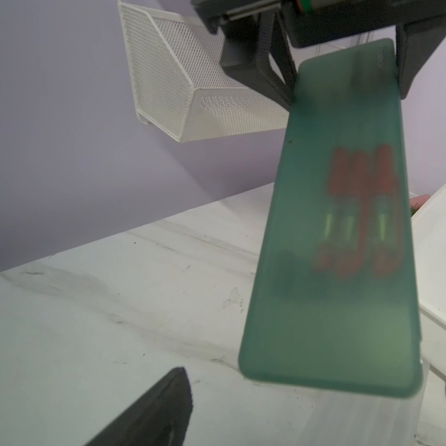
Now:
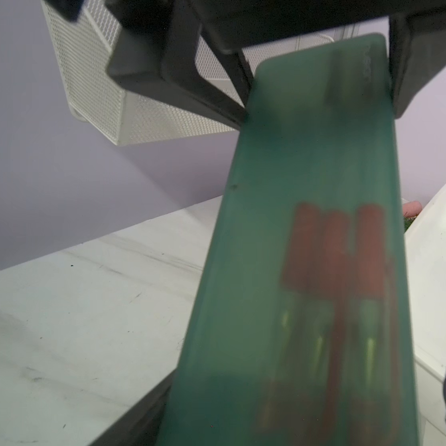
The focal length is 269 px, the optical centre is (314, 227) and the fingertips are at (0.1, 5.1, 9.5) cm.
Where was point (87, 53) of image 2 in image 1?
[159, 67]
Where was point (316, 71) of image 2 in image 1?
[344, 66]
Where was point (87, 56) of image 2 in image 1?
[159, 69]
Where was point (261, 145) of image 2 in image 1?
[306, 116]
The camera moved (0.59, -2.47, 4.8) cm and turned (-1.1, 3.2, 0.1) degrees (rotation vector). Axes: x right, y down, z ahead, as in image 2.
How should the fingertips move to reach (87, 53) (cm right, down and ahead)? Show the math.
Match in image 1: (159, 67)
Lens distortion: small
With the camera's turn undone = (159, 67) rotated by (1.1, -3.2, -0.1) degrees = (136, 54)
Parallax in x = 136 - 87 = 49 px
Pixels from centre = 136 - 314 = -178 px
Depth = (focal length · move right - pixels from centre · move ahead) / parallax = (269 · 0.59 - (-178) · 4.8) / 49 = (158.71 - (-854.4)) / 49 = 1013.11 / 49 = 20.7 cm
Right of the camera ≈ -17.6 cm
Down from the camera ≈ -12.5 cm
Offset = (right, down, depth) - fingertips = (-17.6, -12.5, 20.7) - (0.1, 5.1, 9.5) = (-17.7, -17.6, 11.2) cm
Is that point where the fingertips would close? no
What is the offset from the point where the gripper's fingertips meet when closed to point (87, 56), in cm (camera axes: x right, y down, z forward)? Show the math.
Match in image 1: (159, 69)
Lens distortion: small
With the camera's turn undone = (159, 69) rotated by (1.1, -3.2, -0.1) degrees = (136, 57)
Parallax in x = 136 - 87 = 49 px
Pixels from centre = 136 - 314 = -178 px
Depth = (focal length · move right - pixels from centre · move ahead) / parallax = (269 · 0.59 - (-178) · 4.8) / 49 = (158.71 - (-854.4)) / 49 = 1013.11 / 49 = 20.7 cm
Right of the camera ≈ -17.6 cm
Down from the camera ≈ -12.4 cm
Offset = (right, down, depth) - fingertips = (-17.6, -12.4, 20.7) - (0.1, 5.1, 9.5) = (-17.7, -17.5, 11.2) cm
Is that point where the fingertips would close? no
